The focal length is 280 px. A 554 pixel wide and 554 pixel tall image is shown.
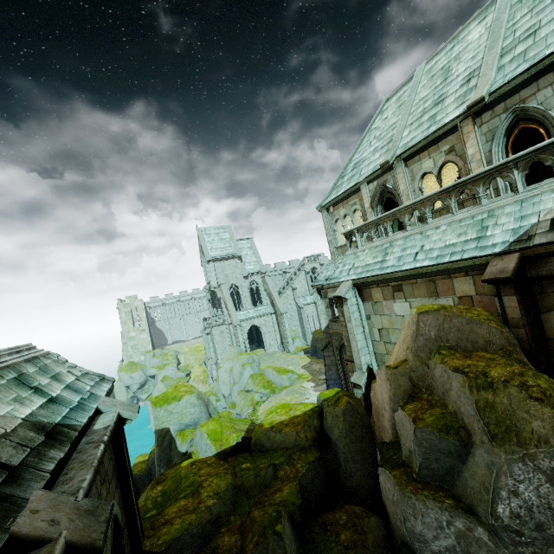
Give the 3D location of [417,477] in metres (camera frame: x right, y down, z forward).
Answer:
(3.25, 4.63, 6.39)

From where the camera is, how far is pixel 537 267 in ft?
23.3

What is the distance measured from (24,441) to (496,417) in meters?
7.81

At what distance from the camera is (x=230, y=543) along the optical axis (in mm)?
6559

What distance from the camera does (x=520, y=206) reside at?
7777 mm

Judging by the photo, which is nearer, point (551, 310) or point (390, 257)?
point (551, 310)

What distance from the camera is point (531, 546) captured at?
4.89m

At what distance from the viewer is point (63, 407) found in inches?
200

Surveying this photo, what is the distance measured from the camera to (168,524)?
668cm

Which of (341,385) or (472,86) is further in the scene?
(341,385)

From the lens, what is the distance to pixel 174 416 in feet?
41.4

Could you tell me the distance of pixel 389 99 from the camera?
18.4 metres

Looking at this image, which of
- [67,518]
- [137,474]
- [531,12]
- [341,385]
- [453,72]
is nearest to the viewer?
[67,518]

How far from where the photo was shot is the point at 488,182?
8695mm

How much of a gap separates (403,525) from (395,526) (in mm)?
1011

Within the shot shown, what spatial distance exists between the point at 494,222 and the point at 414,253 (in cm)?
276

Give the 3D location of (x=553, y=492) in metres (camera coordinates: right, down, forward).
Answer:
(4.70, 3.65, 4.70)

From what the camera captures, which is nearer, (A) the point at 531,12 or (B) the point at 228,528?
(B) the point at 228,528

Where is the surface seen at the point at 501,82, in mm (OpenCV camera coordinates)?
(7875, -6813, 9711)

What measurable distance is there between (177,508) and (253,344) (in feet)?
149

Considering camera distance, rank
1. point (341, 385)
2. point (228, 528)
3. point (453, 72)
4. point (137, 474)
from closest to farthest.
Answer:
point (228, 528)
point (453, 72)
point (137, 474)
point (341, 385)

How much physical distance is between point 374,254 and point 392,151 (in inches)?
218

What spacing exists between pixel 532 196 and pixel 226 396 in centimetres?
3409
